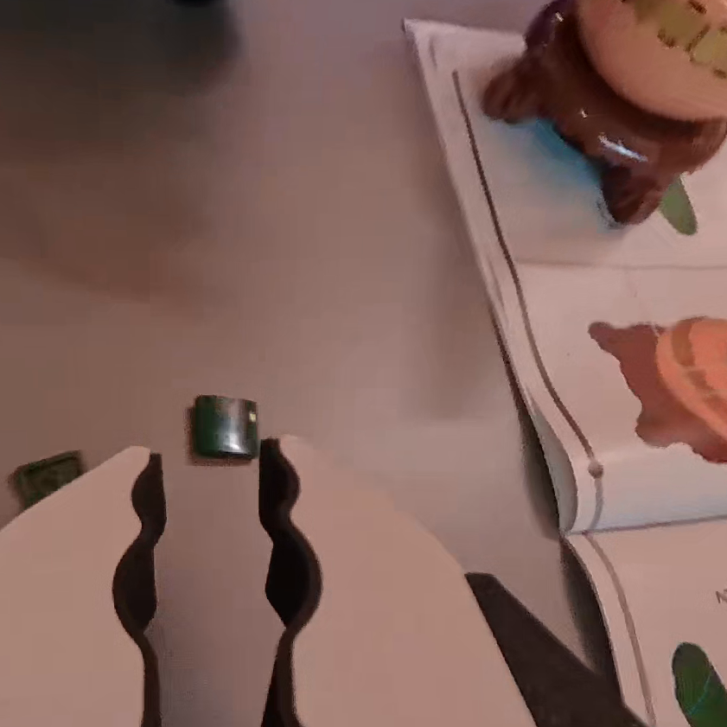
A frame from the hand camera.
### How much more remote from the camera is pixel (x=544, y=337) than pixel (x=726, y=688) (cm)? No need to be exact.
4 centimetres

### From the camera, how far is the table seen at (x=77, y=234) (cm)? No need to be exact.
20 centimetres

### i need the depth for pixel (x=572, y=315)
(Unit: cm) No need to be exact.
25 centimetres

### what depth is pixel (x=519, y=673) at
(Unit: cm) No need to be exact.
8 centimetres

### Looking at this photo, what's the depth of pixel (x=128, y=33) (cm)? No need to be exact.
24 centimetres

